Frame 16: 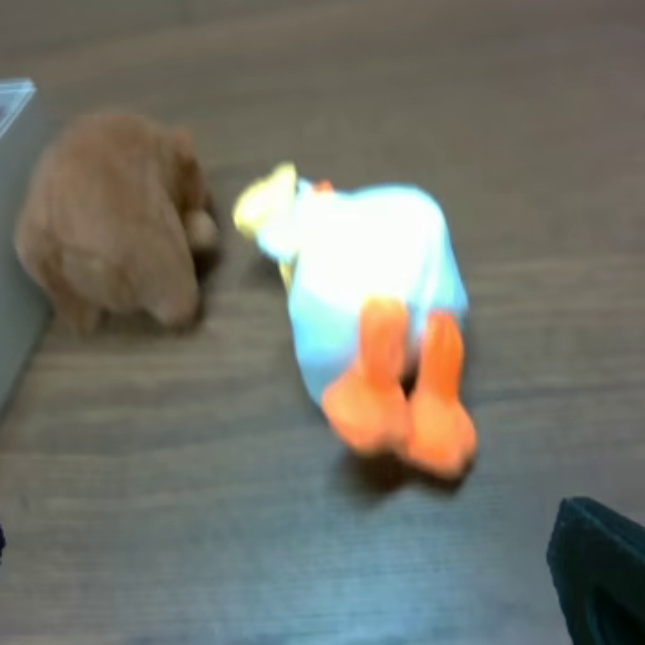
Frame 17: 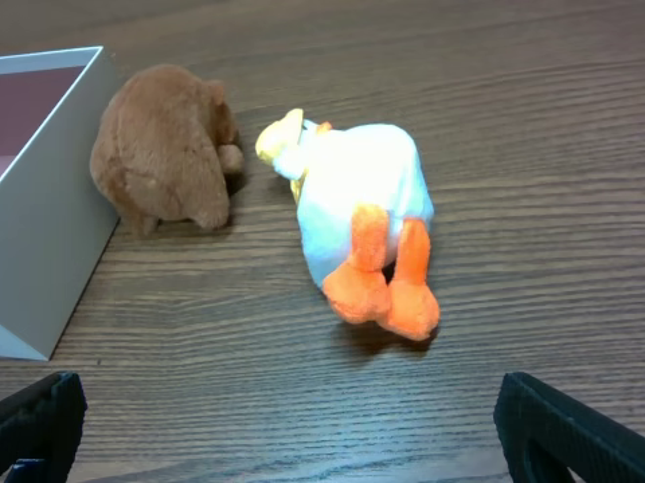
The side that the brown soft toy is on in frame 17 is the left.
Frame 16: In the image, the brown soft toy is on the left.
